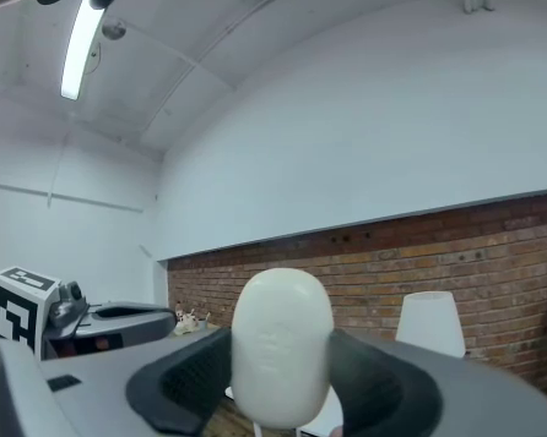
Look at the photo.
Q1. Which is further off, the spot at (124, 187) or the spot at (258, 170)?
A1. It would be the spot at (124, 187).

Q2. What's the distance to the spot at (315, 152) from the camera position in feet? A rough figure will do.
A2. Estimated at 3 ft.

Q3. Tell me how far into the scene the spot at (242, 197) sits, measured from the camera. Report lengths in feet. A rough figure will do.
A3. I'd estimate 4 ft.

